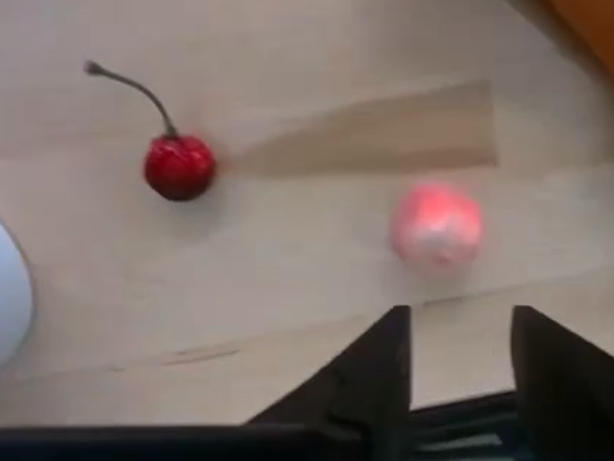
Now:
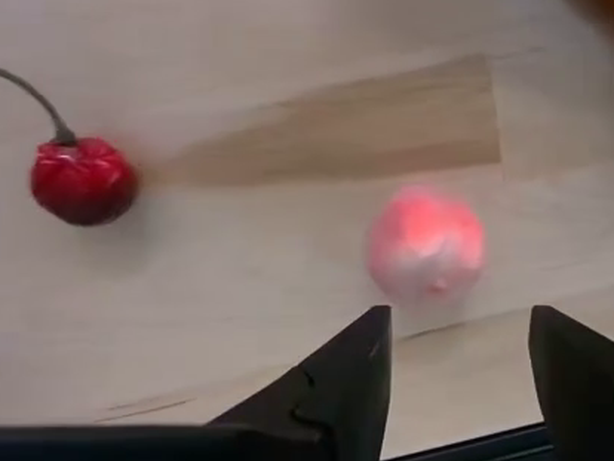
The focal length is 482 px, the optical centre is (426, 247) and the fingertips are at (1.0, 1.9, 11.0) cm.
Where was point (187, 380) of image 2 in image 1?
[246, 331]
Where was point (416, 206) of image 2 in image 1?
[429, 198]
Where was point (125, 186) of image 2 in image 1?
[211, 172]
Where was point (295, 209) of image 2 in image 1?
[336, 196]
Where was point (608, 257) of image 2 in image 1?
[585, 245]
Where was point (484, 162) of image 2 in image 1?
[484, 164]
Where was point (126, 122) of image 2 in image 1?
[213, 124]
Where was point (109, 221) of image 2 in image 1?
[194, 199]
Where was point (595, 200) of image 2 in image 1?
[573, 199]
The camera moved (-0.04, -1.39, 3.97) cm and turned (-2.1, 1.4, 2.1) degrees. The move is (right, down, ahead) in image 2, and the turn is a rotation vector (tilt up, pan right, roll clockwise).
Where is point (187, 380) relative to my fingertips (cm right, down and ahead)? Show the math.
Match in image 1: (246, 331)
Lens distortion: small
Corrected for the turn = (246, 331) rotated by (2.1, -1.4, -2.1) degrees = (236, 320)
Shift in y = 320 − 380 = -60 px
Pixels from centre = 320 − 247 = 73 px
Depth = (focal length × move down − pixels from centre × move ahead) / shift = (482 × (-1.39) − 73 × 3.97) / (-60) = (-669.98 − 289.81) / (-60) = -959.79 / (-60) = 16.0 cm
Right of the camera = (x − centre x) × depth / focal length = (187 − 426) × 16.0 / 482 = -7.9 cm
Down from the camera = (y − centre y) × depth / focal length = (380 − 247) × 16.0 / 482 = 4.4 cm
Offset = (right, down, depth) − fingertips = (-7.9, 4.4, 16.0) − (1.0, 1.9, 11.0) = (-8.9, 2.5, 5.0) cm
If I closed now, would that point be between the fingertips? no
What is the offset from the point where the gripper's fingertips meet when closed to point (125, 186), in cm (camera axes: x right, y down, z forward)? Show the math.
Match in image 1: (211, 172)
Lens distortion: small
Corrected for the turn = (211, 172) rotated by (2.1, -1.4, -2.1) degrees = (192, 161)
Shift in x = 192 − 125 = 67 px
Pixels from centre = 192 − 426 = -234 px
Depth = (focal length × move right − pixels from centre × move ahead) / shift = (482 × (-0.04) − (-234) × 3.97) / 67 = (-19.28 − (-928.98)) / 67 = 909.7 / 67 = 13.6 cm
Right of the camera = (x − centre x) × depth / focal length = (125 − 426) × 13.6 / 482 = -8.5 cm
Down from the camera = (y − centre y) × depth / focal length = (186 − 247) × 13.6 / 482 = -1.7 cm
Offset = (right, down, depth) − fingertips = (-8.5, -1.7, 13.6) − (1.0, 1.9, 11.0) = (-9.5, -3.6, 2.6) cm
If I closed now, would that point be between the fingertips? no
